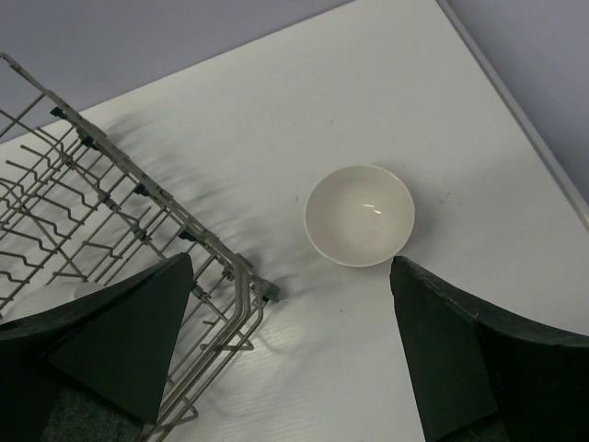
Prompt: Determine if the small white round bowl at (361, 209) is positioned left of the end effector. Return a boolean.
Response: False

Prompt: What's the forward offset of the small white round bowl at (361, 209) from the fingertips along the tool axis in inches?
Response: 8.3

